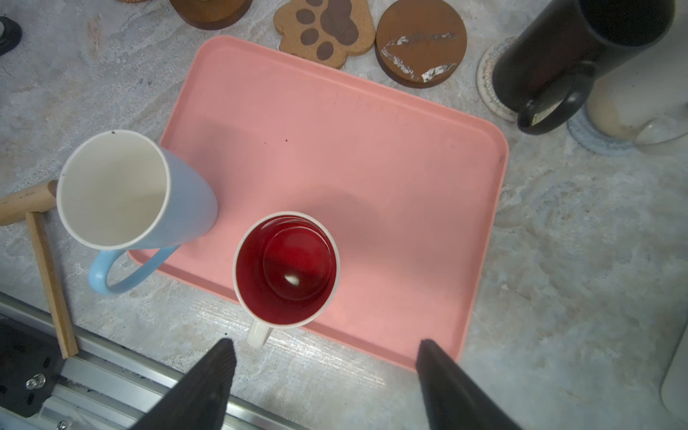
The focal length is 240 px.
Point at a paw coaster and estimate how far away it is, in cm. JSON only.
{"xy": [326, 30], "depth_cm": 32.1}
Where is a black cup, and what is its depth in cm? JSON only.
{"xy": [584, 36], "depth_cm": 19.4}
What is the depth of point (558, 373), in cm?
26.5
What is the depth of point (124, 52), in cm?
32.0
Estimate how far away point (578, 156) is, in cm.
29.3
